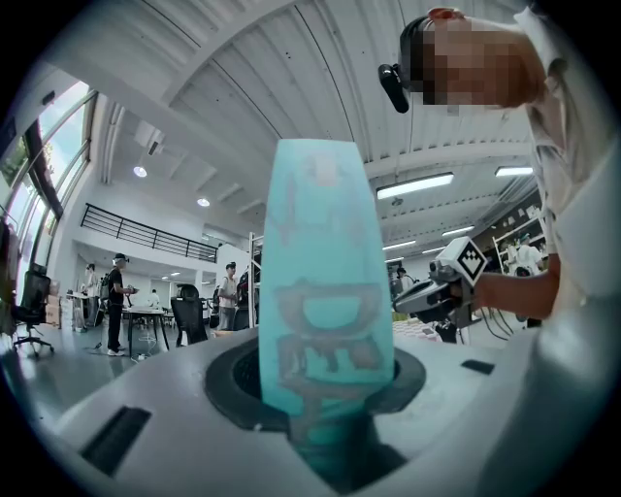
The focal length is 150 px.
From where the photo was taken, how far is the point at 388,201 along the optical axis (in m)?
2.76

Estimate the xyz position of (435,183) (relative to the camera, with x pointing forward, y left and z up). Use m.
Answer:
(1.622, -1.752, 0.956)

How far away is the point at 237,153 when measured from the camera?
1.39 m

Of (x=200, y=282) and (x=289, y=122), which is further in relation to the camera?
(x=200, y=282)

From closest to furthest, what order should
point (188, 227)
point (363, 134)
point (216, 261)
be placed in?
point (363, 134)
point (188, 227)
point (216, 261)

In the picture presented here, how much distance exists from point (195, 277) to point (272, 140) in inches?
264.27

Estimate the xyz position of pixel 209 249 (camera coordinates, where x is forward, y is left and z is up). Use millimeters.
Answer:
(6255, 5028, 35)

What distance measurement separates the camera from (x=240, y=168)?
57.30 inches

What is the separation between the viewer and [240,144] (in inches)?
53.27

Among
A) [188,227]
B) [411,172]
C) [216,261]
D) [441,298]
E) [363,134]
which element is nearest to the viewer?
[441,298]

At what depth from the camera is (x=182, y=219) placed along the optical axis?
5073 mm

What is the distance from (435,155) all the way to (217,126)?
267.9cm

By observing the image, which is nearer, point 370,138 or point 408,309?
point 408,309

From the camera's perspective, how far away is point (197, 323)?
48.39 inches

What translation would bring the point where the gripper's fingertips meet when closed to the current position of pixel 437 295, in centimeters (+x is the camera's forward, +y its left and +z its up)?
(9.1, -20.6, -2.4)

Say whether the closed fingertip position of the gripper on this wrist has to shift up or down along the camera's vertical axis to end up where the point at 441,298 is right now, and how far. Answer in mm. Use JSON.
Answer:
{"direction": "down", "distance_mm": 30}

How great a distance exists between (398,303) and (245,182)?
2020 millimetres

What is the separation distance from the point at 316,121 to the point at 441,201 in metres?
3.39

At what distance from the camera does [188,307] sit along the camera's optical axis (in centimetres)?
125.0

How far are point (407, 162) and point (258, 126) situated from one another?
1885 millimetres

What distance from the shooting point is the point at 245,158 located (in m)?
1.50

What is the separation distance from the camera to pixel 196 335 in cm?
122.3

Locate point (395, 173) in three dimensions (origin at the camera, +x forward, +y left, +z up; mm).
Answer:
(1746, -1157, 1084)

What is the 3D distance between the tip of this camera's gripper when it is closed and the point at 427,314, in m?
0.24

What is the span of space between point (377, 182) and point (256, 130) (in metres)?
1.94

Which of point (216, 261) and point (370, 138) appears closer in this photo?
point (370, 138)

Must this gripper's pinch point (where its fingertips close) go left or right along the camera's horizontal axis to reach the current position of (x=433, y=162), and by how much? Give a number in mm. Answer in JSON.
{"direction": "right", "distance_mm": 1675}
